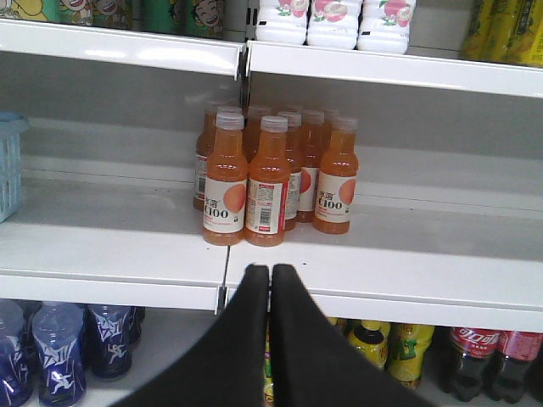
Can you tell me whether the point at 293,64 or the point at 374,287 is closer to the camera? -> The point at 293,64
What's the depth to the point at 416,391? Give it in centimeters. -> 79.3 cm
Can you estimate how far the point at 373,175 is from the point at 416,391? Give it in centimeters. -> 41.8 cm
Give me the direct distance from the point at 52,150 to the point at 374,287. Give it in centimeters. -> 65.4 cm
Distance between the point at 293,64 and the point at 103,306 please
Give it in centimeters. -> 51.2 cm
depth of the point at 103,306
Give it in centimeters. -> 70.1 cm
